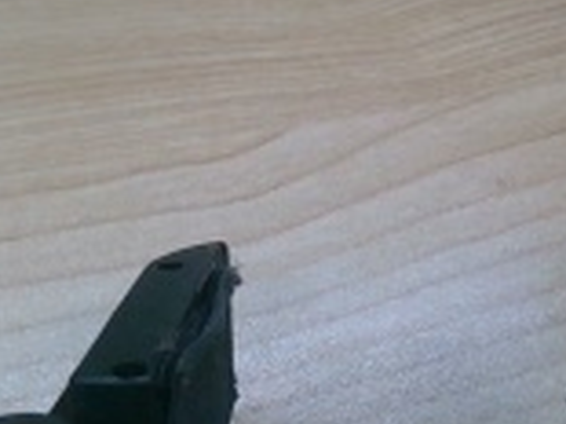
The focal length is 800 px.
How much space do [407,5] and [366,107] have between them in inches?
1.18

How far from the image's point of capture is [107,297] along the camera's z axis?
5.06 inches

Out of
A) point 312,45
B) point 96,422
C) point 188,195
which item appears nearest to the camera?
point 96,422

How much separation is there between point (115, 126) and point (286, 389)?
60 mm

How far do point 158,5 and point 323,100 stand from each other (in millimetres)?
42

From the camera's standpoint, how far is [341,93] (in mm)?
153

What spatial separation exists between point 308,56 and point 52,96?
0.162ft

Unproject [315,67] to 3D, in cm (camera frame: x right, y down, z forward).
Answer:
(0.7, -2.8, 15.7)

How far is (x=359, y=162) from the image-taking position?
14.4 centimetres

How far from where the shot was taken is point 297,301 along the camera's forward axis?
0.128 m

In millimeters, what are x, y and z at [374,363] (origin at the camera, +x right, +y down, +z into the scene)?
(14, 24, 122)

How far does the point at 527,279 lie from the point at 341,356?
3.4 centimetres

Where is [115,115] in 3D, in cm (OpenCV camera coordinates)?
(-3.1, -1.8, 15.1)

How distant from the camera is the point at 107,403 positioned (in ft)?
0.238

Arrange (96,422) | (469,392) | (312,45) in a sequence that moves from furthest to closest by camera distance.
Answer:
(312,45)
(469,392)
(96,422)

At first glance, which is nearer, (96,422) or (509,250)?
(96,422)

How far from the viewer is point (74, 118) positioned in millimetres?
150

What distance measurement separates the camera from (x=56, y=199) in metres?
0.140

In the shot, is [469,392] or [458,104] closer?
[469,392]

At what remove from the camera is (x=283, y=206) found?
13.9 centimetres

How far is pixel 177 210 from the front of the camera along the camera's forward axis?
138mm

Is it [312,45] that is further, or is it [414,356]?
[312,45]
